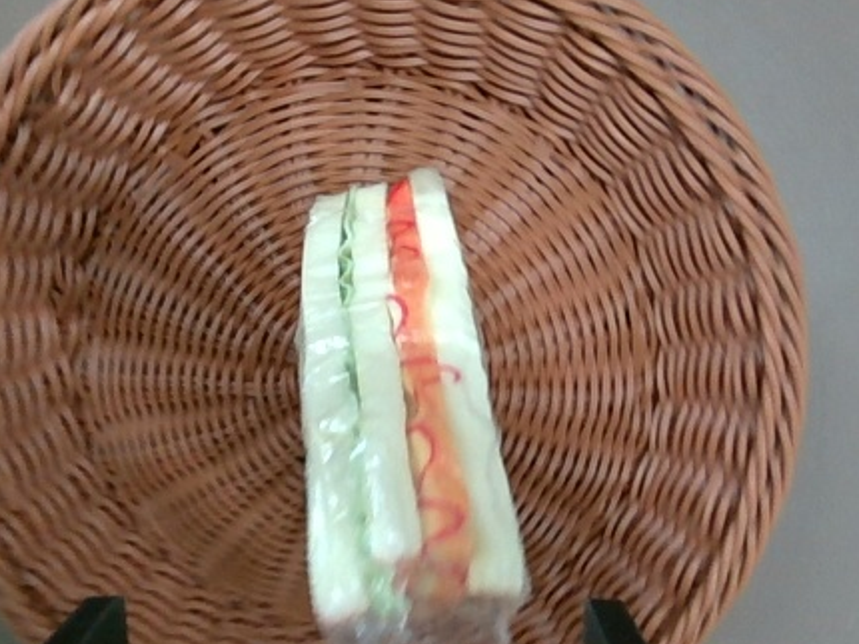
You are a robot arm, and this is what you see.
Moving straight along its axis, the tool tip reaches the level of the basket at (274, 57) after 123 millimeters.
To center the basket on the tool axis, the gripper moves 36 millimeters to the left and 137 millimeters up.
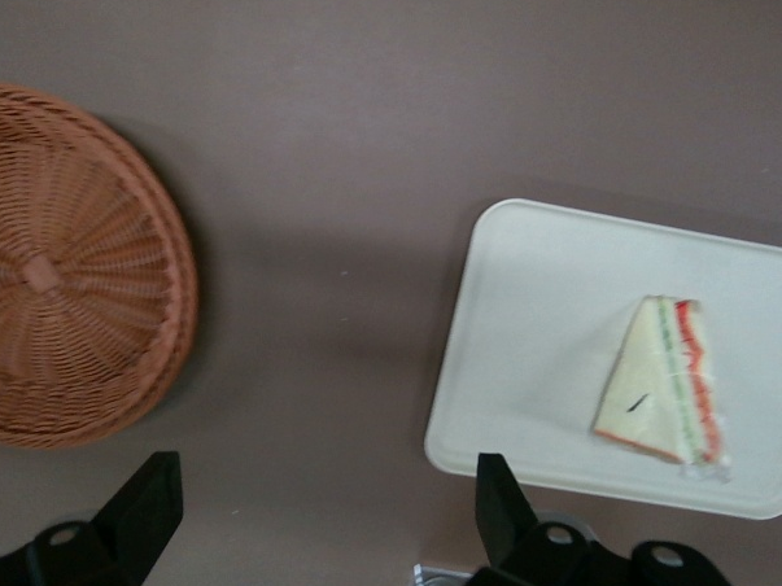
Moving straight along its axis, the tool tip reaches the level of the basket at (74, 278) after 278 millimeters.
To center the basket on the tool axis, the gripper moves 242 millimeters to the left and 25 millimeters up.
